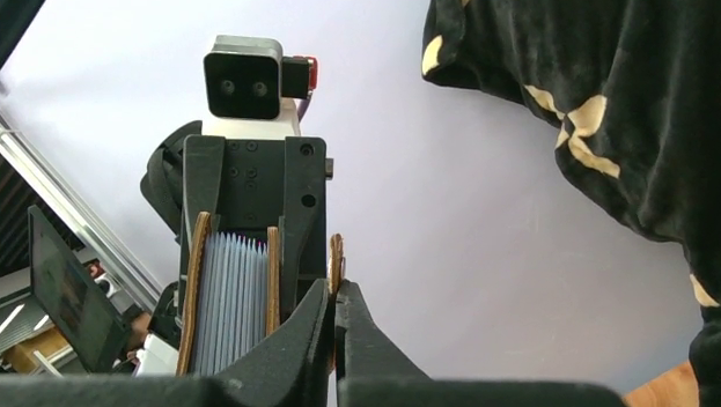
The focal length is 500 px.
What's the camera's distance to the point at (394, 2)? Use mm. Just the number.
620
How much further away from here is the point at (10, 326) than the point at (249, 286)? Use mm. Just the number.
3845
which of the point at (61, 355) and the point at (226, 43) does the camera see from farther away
point at (61, 355)
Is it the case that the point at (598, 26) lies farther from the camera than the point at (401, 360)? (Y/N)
Y
